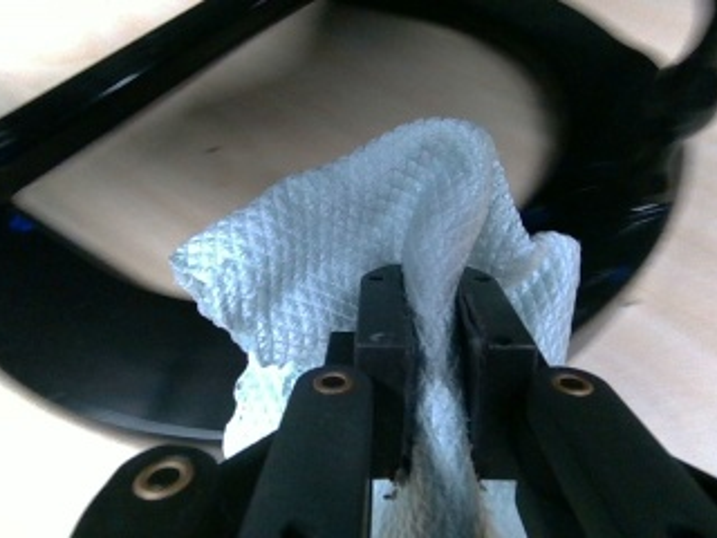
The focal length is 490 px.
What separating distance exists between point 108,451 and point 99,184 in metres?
0.11

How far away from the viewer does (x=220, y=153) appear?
196mm

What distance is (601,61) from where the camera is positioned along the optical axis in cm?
21.3

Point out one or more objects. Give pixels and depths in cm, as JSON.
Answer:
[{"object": "crumpled white cloth", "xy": [373, 252], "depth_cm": 11.0}]

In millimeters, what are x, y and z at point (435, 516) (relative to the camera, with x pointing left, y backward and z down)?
(-12, -73, 38)

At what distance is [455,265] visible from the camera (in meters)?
0.09

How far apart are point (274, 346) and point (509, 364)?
0.05 metres

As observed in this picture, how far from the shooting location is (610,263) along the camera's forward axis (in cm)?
14.7

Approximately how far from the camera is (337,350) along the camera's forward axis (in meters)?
0.08

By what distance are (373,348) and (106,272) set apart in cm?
12.6

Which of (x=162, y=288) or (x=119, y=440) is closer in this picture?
(x=119, y=440)

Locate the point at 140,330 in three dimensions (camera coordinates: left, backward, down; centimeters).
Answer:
(6.1, -13.9, 1.7)

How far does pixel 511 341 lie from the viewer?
0.07m

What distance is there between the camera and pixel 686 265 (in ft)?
0.47

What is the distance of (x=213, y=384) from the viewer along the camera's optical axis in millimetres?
118

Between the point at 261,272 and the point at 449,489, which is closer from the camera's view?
the point at 449,489

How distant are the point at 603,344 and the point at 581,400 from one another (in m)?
0.08
